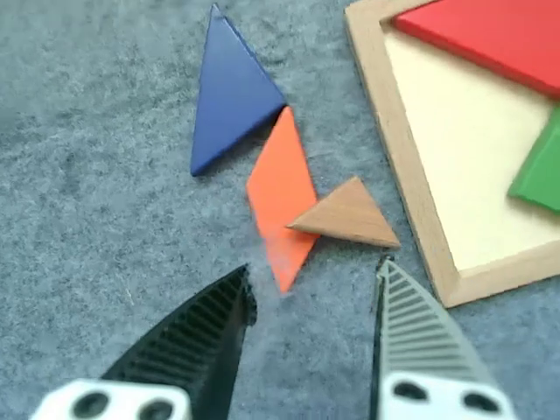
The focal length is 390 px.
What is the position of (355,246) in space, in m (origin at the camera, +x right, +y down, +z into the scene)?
(0.030, 0.014, 0.158)

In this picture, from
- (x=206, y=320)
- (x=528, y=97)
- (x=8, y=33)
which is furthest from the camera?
(x=8, y=33)

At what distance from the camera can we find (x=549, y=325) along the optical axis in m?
0.154

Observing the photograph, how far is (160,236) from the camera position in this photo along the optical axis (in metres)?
0.167

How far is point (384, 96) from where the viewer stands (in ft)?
0.464

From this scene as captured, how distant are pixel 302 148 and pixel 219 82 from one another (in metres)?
0.039

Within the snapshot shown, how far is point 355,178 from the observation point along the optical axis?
14.7cm

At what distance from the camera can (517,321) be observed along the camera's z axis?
155mm

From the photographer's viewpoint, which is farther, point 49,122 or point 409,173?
point 49,122

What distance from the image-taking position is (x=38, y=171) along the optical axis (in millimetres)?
169

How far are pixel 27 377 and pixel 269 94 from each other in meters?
0.172

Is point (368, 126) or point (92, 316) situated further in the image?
point (92, 316)

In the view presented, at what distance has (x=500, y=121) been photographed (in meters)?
0.144

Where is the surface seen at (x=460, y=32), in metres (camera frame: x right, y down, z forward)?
(0.061, -0.060, 0.135)

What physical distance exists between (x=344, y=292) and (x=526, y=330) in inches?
2.83

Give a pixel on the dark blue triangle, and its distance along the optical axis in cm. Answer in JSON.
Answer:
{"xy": [229, 97], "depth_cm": 14.7}

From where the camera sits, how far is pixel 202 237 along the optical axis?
165 millimetres

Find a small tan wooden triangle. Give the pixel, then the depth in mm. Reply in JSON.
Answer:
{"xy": [347, 216], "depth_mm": 143}

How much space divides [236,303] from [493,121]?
0.112m

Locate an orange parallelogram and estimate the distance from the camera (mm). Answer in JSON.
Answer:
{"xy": [280, 193], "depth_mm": 150}
